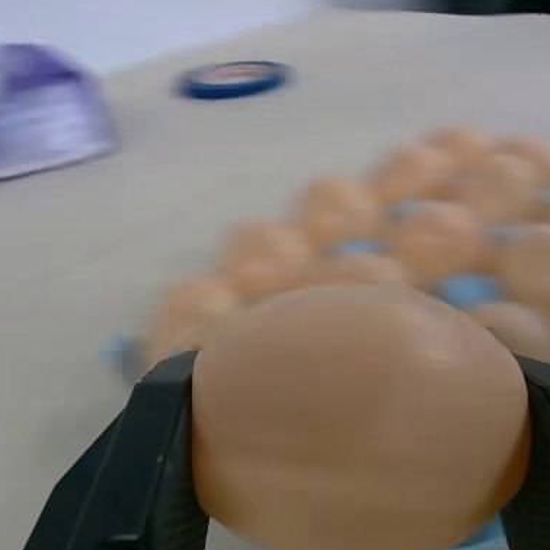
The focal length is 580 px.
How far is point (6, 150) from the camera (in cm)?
42.4
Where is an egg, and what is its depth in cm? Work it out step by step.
Location: (361, 443)
Opposite edges: (192, 427), (528, 427)
Size in pixels = 528 - 192 = 336 px
Actual size ≈ 4.5 cm
Depth = focal length * actual size / size in pixels = 580 * 4.5 / 336 = 7.8 cm
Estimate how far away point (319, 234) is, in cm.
23.2
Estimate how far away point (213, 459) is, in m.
0.075
